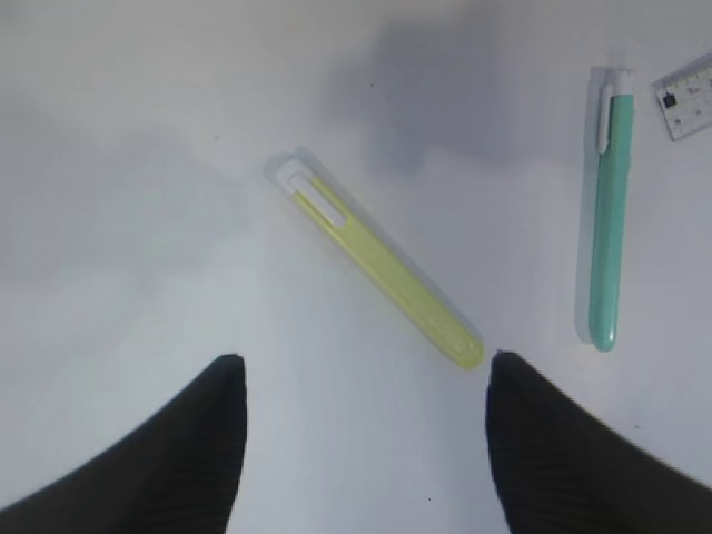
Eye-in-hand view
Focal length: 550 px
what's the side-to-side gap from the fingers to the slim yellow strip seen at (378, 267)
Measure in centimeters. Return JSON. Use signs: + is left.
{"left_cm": -0.7}
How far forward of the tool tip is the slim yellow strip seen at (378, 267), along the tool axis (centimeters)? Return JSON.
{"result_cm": 12.7}
